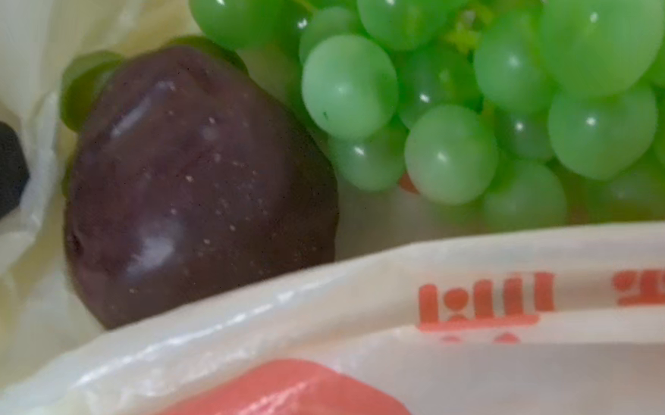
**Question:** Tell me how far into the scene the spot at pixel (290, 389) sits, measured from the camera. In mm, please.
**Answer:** 79 mm

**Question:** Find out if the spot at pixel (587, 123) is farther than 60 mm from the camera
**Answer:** yes

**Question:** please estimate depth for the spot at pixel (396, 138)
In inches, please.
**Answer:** 4.0 in

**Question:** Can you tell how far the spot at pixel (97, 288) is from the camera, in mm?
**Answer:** 108 mm

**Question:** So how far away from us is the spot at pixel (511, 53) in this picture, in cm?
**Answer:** 8.4 cm

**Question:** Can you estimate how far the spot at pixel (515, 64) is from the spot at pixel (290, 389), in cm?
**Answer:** 6.1 cm

